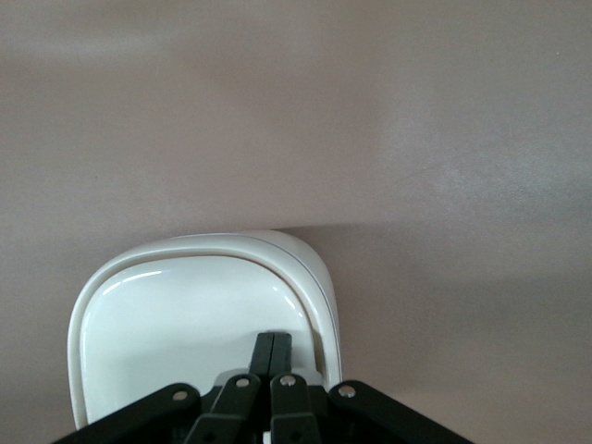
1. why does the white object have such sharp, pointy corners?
its corners are actually rounded.
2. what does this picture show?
a black gripper is in front of a glossy white object with rounded corners, on a plain greyish-beige surface.
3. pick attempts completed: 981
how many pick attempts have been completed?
981 pick attempts
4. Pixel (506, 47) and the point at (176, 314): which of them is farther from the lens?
Pixel (506, 47).
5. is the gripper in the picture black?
yes, the gripper is black.
